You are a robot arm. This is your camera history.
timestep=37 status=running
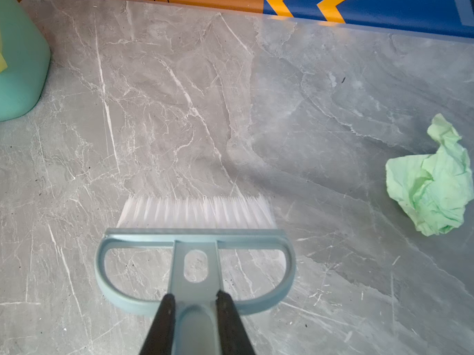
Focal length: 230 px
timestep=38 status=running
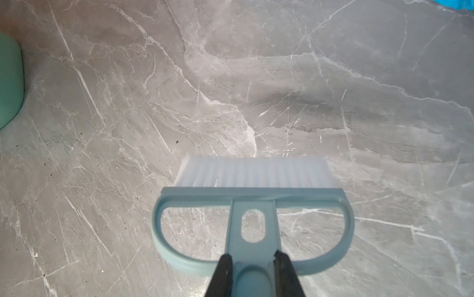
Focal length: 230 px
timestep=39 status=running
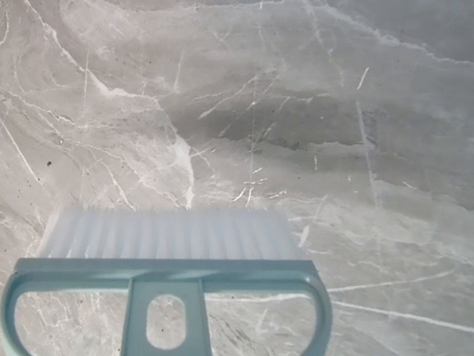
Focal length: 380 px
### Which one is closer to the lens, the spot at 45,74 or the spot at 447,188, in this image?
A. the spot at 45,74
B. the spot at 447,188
B

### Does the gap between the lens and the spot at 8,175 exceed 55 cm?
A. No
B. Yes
A

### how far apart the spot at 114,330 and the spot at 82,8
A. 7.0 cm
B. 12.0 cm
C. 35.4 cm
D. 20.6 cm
D

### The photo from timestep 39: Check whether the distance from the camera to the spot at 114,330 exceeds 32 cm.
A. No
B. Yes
A

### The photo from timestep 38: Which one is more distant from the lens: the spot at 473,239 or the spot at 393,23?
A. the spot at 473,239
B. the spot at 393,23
B

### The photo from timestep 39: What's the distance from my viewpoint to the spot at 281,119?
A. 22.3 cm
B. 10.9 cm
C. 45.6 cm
A

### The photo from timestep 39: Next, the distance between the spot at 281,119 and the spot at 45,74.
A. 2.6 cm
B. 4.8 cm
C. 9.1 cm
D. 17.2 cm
D

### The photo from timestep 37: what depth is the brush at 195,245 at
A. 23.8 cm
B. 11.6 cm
B

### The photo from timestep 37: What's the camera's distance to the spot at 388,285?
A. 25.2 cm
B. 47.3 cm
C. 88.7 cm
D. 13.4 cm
A

